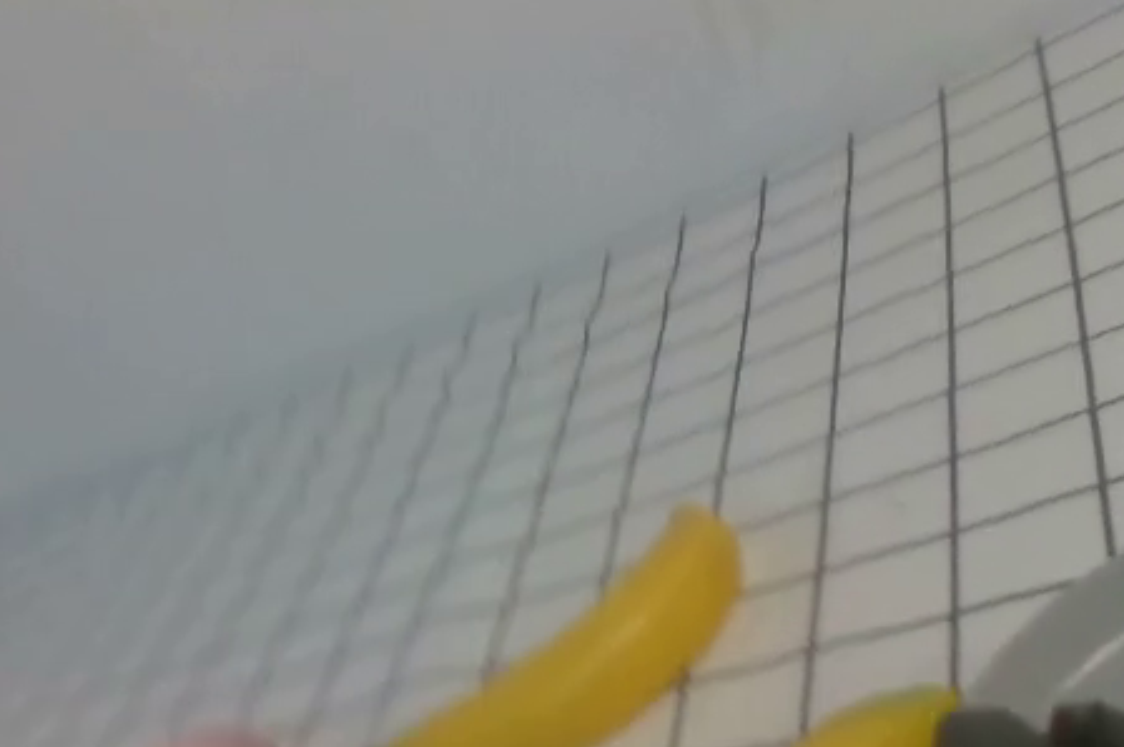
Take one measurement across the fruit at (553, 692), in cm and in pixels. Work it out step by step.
Real size ≈ 3.8 cm
Endpoints: (525, 657), (594, 743)
Size in pixels = √((594 - 525)² + (743 - 657)²) = 110 px
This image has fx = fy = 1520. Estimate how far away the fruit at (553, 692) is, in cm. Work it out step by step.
Depth = focal length · real size / size in pixels = 1520 · 3.8 / 110 = 52.5 cm
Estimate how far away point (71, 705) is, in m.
0.842
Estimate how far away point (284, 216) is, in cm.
84.4
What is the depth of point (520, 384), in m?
0.801
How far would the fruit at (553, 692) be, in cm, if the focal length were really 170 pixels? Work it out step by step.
Depth = focal length · real size / size in pixels = 170 · 3.8 / 110 = 5.9 cm
